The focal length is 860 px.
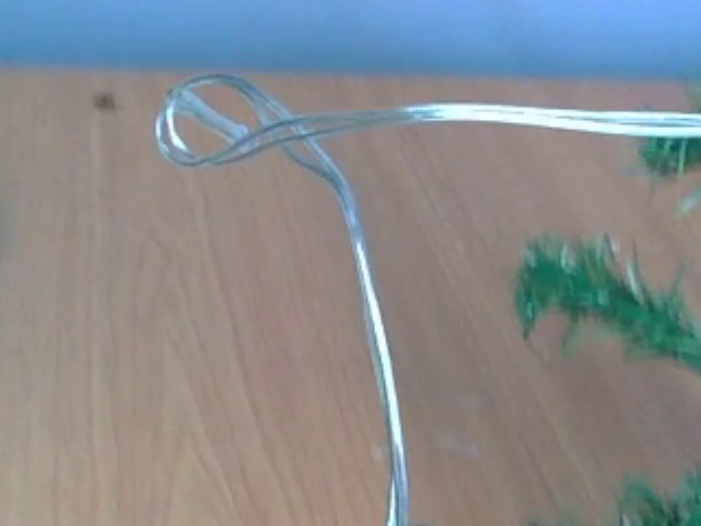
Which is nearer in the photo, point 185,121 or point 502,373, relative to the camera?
point 502,373

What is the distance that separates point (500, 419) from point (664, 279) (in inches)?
6.94

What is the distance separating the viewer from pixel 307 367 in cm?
44.8

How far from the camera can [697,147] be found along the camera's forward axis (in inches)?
10.41

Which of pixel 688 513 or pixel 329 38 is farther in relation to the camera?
pixel 329 38

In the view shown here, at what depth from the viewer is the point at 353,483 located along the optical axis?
0.395m

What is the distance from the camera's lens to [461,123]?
0.658 metres

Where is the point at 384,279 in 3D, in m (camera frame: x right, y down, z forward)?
(0.020, 0.010, 0.509)

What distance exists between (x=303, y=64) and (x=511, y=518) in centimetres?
47.0

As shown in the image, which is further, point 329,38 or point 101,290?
point 329,38

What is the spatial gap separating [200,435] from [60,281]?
0.427 feet

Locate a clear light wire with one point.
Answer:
(375, 327)

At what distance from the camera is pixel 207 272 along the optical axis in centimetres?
49.3

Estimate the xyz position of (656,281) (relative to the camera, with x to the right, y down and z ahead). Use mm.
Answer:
(194, 12, 537)

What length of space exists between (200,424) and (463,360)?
14.6 cm

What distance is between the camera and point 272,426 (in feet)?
1.359

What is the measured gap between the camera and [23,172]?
1.777ft

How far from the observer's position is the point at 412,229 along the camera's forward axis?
550mm
